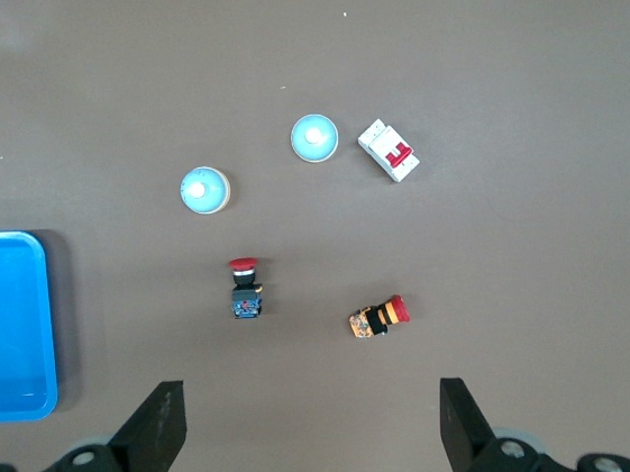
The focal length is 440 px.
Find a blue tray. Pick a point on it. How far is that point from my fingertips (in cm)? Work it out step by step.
Where the fingertips would meet: at (312, 387), depth ≈ 16.4 cm
Blue tray: at (17, 362), depth ≈ 61.7 cm
Ahead = object depth − fingertip depth = 61.7 − 16.4 = 45.3 cm
Right of the fingertips ≈ -45.3 cm
Down from the fingertips ≈ 13.2 cm
Distance = √(ahead² + right² + down²) = √(45.3² + (-45.3)² + 13.2²) = 65.4 cm
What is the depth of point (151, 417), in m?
0.123
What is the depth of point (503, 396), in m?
0.614
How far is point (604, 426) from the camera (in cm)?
61.5
